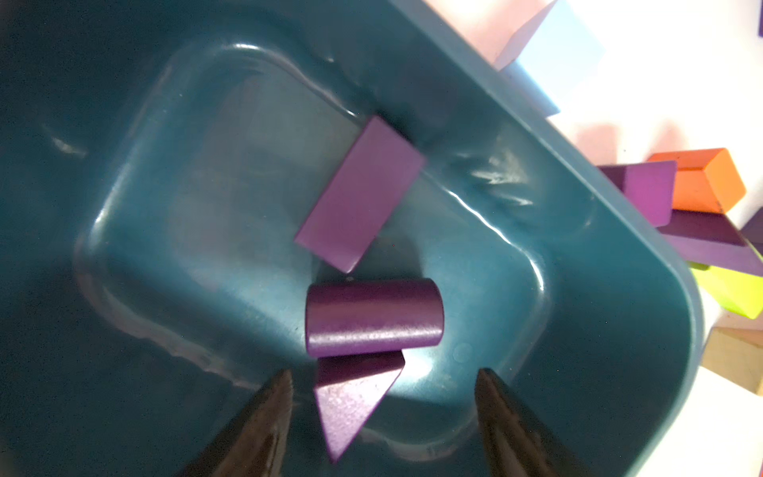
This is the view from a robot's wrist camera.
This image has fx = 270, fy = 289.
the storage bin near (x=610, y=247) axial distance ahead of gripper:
2.3 cm.
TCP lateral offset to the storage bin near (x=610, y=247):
Right by 8.4 cm.
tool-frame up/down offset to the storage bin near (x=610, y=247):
Up by 4.0 cm.
